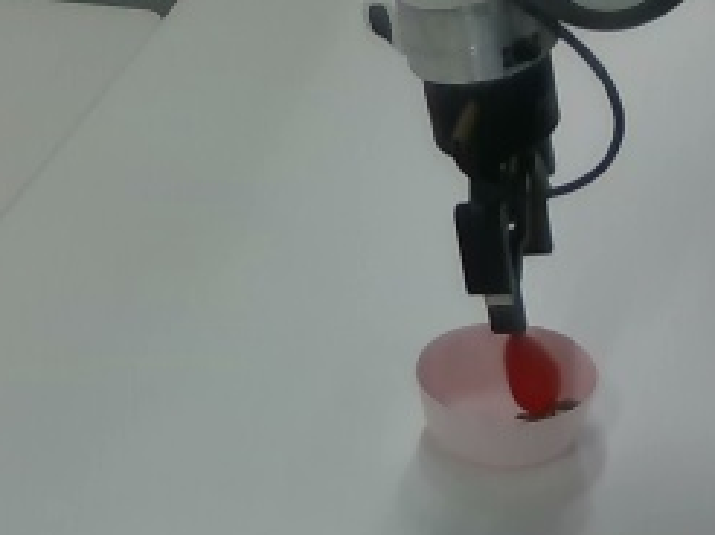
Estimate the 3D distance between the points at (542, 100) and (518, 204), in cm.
6.6
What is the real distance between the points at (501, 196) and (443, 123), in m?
0.06
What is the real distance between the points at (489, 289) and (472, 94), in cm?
11.4
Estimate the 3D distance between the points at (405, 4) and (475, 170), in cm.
10.8
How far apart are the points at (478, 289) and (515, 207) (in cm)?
5.6
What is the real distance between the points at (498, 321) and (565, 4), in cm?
25.2
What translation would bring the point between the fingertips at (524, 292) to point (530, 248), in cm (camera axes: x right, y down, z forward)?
1.0, -3.0, 2.7
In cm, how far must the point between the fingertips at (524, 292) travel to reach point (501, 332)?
5.3
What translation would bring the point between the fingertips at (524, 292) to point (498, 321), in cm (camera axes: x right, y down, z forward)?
-2.6, 2.1, -4.5
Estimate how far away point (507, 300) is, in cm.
106.7
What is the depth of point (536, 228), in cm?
113.9
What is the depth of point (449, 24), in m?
0.98
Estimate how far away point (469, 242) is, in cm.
103.2
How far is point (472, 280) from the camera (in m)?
1.04
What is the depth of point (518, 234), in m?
1.05
